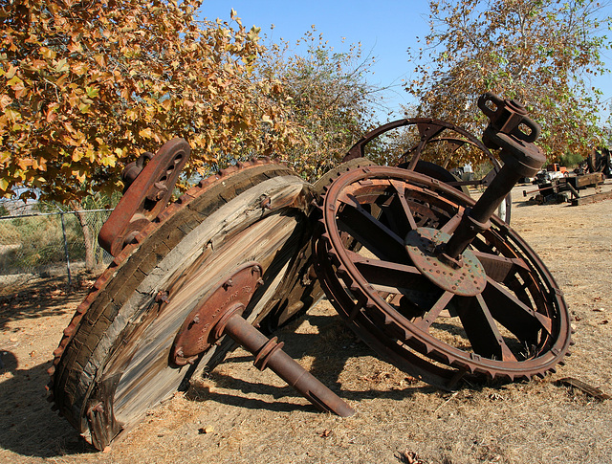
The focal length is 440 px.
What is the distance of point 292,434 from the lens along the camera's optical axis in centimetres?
294

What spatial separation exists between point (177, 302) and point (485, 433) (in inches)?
81.6

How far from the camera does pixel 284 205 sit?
3.23 meters

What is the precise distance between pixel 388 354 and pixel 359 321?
318 millimetres

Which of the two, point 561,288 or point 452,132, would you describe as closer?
point 561,288

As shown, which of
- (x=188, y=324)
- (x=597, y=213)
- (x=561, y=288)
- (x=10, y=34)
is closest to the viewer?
(x=188, y=324)

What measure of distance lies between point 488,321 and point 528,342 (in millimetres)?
793

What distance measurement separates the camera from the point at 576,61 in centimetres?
1186

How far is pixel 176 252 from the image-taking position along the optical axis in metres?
2.49

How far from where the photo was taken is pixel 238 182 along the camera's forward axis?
2928 millimetres

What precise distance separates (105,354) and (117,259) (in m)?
0.52

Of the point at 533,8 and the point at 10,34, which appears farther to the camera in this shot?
the point at 533,8

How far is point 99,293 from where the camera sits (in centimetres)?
245

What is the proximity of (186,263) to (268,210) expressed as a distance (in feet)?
2.39

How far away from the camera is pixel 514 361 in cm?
314

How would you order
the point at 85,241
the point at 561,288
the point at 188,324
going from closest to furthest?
1. the point at 188,324
2. the point at 561,288
3. the point at 85,241

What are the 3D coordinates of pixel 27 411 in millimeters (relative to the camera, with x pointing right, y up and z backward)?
(-2368, -1527, -3762)

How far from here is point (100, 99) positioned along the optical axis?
5.00 metres

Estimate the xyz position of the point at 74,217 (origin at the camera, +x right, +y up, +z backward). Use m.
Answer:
(-7.03, 0.43, -13.42)

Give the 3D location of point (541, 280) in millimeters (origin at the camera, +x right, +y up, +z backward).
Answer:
(2212, -458, -4156)

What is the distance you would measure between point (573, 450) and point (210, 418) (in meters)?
2.39

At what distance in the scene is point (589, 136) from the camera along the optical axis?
1192cm

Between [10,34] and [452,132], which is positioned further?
[452,132]
